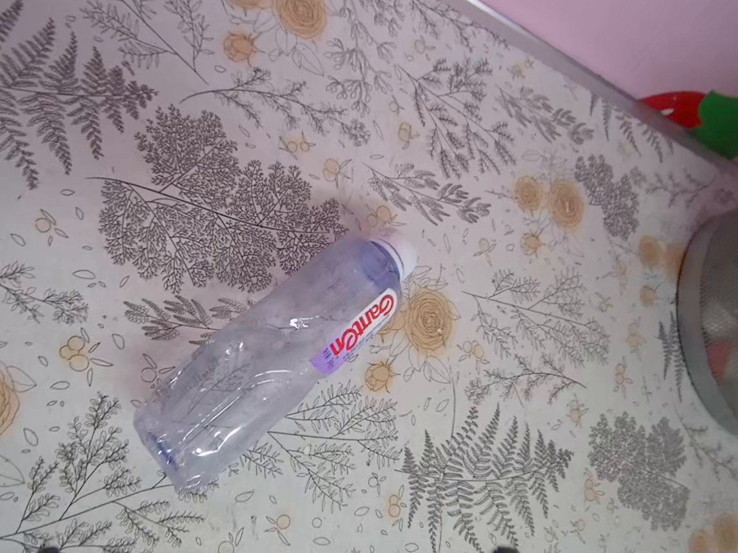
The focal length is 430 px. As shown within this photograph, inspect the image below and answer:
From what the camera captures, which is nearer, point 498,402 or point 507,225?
point 498,402

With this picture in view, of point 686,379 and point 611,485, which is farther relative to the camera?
point 686,379

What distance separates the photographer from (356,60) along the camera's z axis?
1.089 feet

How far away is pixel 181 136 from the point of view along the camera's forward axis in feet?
0.841

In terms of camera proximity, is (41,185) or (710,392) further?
(710,392)

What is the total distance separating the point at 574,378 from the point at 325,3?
332 mm

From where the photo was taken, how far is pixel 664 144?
498mm

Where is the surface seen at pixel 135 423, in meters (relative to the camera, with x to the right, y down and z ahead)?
(-0.117, 0.069, 0.195)

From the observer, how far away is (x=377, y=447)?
11.32 inches

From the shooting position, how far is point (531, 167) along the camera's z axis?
403 mm

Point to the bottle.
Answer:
[269, 360]

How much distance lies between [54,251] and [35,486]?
11.7 centimetres

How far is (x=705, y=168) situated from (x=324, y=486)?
49.5cm

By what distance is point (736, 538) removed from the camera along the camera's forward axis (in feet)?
1.512

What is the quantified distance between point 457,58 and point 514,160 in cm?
8.9

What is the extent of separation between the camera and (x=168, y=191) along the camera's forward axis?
247 millimetres

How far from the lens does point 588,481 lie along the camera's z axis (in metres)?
0.379

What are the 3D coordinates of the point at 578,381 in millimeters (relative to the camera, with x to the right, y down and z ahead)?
(167, 84, 391)
